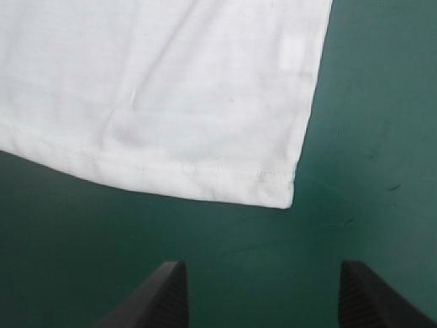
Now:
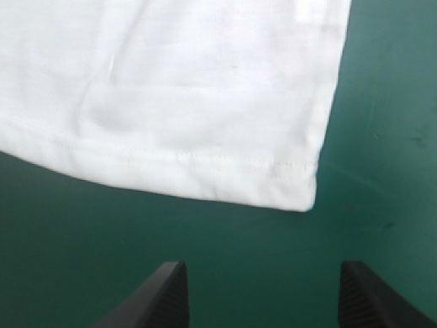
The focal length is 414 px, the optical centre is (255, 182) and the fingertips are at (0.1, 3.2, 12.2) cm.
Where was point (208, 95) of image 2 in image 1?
[210, 120]
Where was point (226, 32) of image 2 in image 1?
[226, 74]
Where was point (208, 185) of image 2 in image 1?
[208, 189]
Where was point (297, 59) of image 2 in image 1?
[280, 95]
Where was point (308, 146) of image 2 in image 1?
[288, 160]
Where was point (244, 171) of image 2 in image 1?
[236, 178]
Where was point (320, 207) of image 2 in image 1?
[295, 206]
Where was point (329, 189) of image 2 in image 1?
[302, 193]
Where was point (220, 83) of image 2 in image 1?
[220, 112]
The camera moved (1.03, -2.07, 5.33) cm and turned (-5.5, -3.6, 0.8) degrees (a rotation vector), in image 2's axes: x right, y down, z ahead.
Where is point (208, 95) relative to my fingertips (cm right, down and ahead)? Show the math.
In image 1: (210, 120)
Lens distortion: small
Without the rotation = (210, 120) rotated by (5.5, 3.6, -0.8) degrees = (234, 80)
Parallax in x = 234 - 208 = 26 px
Pixels from centre = 234 - 255 = -21 px
Depth = (focal length × move right - pixels from centre × move ahead) / parallax = (414 × 1.03 - (-21) × 5.33) / 26 = (426.42 - (-111.93)) / 26 = 538.35 / 26 = 20.7 cm
Right of the camera = (x - centre x) × depth / focal length = (208 - 255) × 20.7 / 414 = -2.4 cm
Down from the camera = (y - centre y) × depth / focal length = (95 - 182) × 20.7 / 414 = -4.3 cm
From the fingertips = (right, down, depth) - fingertips = (-2.4, -4.3, 20.7) - (0.1, 3.2, 12.2) = (-2.5, -7.5, 8.5) cm
Would the fingertips close on that exact spot? no
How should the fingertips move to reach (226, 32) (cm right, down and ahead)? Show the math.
In image 1: (226, 74)
Lens distortion: small
Without the rotation = (226, 74) rotated by (5.5, 3.6, -0.8) degrees = (250, 31)
Parallax in x = 250 - 226 = 24 px
Pixels from centre = 250 - 255 = -5 px
Depth = (focal length × move right - pixels from centre × move ahead) / parallax = (414 × 1.03 - (-5) × 5.33) / 24 = (426.42 - (-26.65)) / 24 = 453.07 / 24 = 18.9 cm
Right of the camera = (x - centre x) × depth / focal length = (226 - 255) × 18.9 / 414 = -1.3 cm
Down from the camera = (y - centre y) × depth / focal length = (32 - 182) × 18.9 / 414 = -6.8 cm
From the fingertips = (right, down, depth) - fingertips = (-1.3, -6.8, 18.9) - (0.1, 3.2, 12.2) = (-1.4, -10.0, 6.7) cm
Would the fingertips close on that exact spot? no
